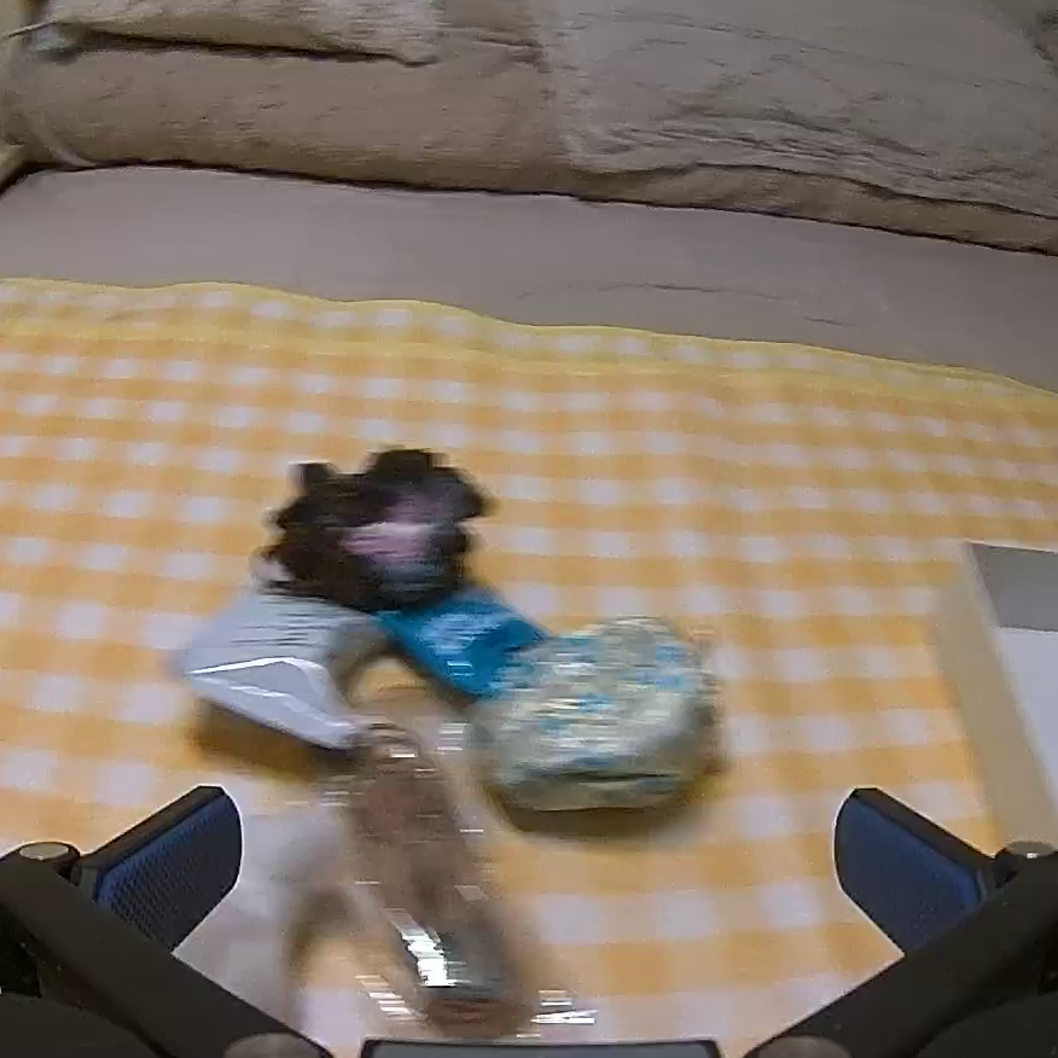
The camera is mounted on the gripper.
If this photo were flipped top-to-bottom, would the grey pouch @ column 268, row 663 appear to the left or right of the teal packet @ column 461, row 640? left
If every pixel's x is replaced by image width minus x, does the grey pouch @ column 268, row 663 then sit to the left or right of the patterned pouch @ column 602, row 713? right
